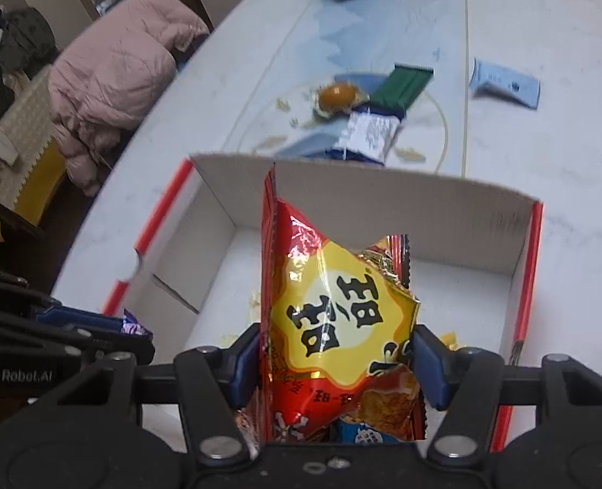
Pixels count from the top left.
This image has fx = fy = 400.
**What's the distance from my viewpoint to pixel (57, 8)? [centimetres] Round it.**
roughly 156 centimetres

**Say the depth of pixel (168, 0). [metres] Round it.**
roughly 1.02 metres

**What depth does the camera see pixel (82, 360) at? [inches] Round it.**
roughly 5 inches

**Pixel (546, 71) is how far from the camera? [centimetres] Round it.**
roughly 41 centimetres

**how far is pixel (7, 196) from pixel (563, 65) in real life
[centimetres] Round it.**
roughly 201 centimetres

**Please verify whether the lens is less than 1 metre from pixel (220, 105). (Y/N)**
Y

